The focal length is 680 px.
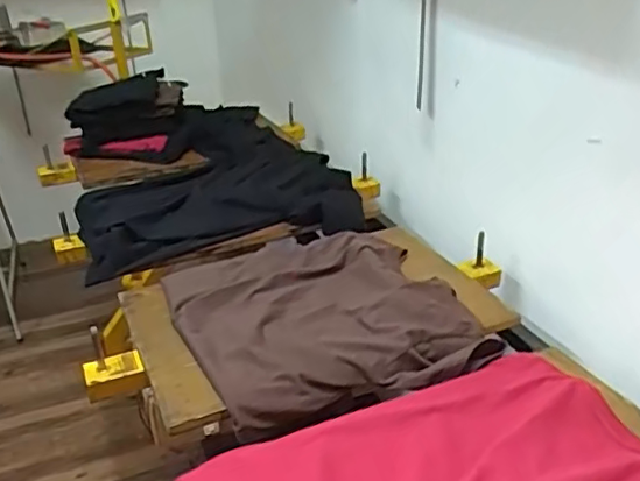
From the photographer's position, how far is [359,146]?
5.996 feet

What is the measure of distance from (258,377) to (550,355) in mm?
454

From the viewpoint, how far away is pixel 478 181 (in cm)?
140.8

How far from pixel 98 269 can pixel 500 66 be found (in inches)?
37.71

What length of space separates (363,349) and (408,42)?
2.761 feet

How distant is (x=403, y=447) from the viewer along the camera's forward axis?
87.5 centimetres

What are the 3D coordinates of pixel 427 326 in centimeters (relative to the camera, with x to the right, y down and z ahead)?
(17.4, 14.0, 110.4)

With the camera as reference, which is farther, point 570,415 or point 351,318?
point 351,318

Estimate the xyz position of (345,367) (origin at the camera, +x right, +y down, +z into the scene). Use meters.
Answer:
(0.039, 0.194, 1.034)

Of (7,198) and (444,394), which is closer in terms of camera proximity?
(444,394)

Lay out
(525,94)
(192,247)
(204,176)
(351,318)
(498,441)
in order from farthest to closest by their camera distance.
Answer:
(204,176) > (192,247) > (525,94) > (351,318) > (498,441)

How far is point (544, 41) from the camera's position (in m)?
1.221

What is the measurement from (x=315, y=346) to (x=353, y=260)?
32.0cm

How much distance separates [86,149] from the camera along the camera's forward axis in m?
2.157

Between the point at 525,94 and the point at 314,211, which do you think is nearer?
the point at 525,94

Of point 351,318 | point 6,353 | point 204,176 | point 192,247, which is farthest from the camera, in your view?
point 6,353

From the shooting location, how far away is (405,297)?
1.183 m

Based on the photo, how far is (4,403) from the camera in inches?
89.09

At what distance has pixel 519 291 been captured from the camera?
139.3 centimetres

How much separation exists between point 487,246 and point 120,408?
4.496ft

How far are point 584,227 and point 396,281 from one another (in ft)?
1.210

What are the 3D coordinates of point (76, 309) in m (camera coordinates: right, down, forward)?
(-0.967, 0.273, 2.699)

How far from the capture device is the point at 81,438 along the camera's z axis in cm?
211.6
